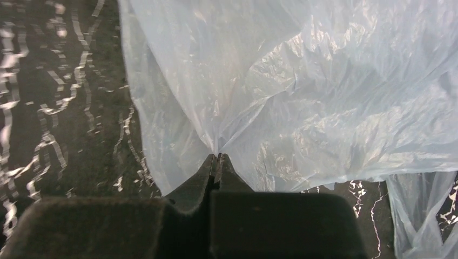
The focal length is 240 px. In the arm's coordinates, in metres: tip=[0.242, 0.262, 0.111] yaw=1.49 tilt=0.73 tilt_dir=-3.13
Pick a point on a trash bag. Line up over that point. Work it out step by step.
Trash bag: pixel (305, 86)
Going straight down, the gripper lands at: (226, 138)
Error right in the picture ~ 0.074 m
Error up in the picture ~ 0.049 m
Picture right, in the arm's axes = (cos(yaw), sin(yaw)) = (cos(1.49), sin(1.49)) = (0.081, 0.997)
Picture up, in the arm's axes = (-sin(yaw), cos(yaw)) = (-0.997, 0.081)
Move = error right * picture right + error up * picture up = 0.074 * (0.081, 0.997) + 0.049 * (-0.997, 0.081) = (-0.043, 0.078) m
New position = tip + move = (0.242, 0.262) + (-0.043, 0.078) = (0.199, 0.340) m
Length of the move = sqrt((-0.043)**2 + 0.078**2) = 0.089 m
Lined up already (within 0.02 m)? 0.089 >= 0.02, so no
